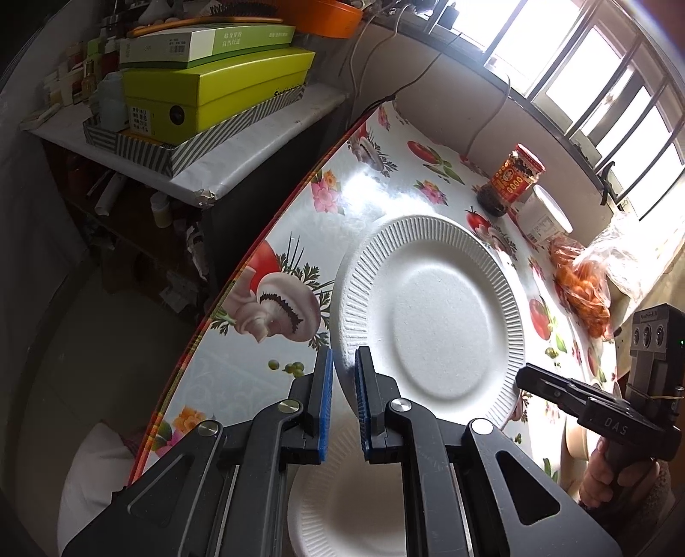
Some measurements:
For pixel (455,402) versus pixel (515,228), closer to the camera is pixel (455,402).
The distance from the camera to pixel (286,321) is 19 centimeters.
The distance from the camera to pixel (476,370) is 17 centimeters.
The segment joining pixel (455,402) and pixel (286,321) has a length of 13 centimeters.
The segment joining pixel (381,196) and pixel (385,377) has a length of 25 centimeters.
